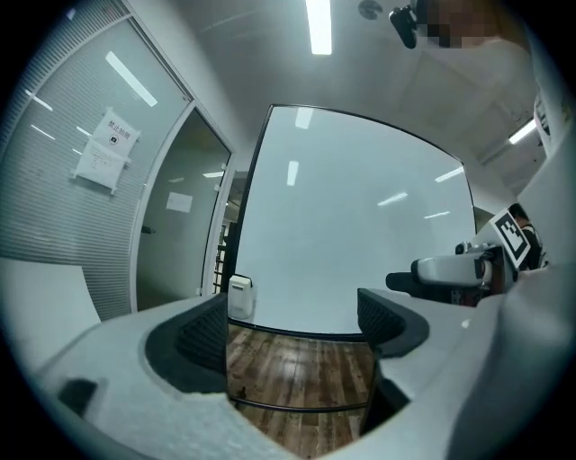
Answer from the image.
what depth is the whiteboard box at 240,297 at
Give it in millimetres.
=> 311
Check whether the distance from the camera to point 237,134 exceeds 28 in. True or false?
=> true
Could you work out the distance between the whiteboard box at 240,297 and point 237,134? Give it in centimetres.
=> 205
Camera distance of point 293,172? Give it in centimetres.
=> 43
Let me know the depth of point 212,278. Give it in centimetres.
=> 160
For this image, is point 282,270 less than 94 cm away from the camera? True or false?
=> true
